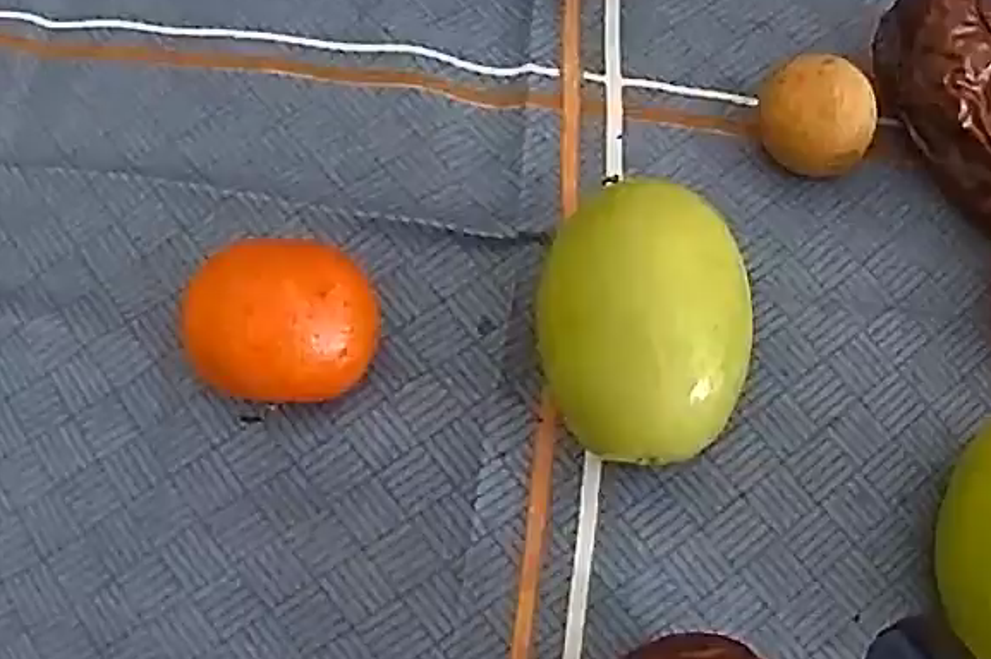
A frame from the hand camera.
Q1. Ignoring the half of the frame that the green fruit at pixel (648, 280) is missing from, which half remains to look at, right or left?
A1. right

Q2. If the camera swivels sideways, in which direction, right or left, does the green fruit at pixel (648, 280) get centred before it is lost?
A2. right

